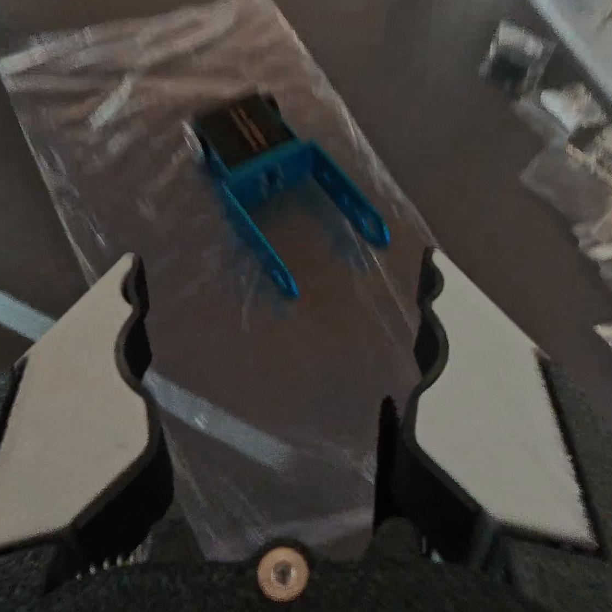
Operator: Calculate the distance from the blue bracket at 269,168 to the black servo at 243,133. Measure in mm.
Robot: 24mm
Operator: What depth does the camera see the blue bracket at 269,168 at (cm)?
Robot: 22.2cm
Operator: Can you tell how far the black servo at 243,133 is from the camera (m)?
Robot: 0.225m
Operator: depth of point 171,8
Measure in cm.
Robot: 27.5cm
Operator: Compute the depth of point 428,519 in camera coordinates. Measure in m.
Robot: 0.073m
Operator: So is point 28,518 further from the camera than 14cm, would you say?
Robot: No
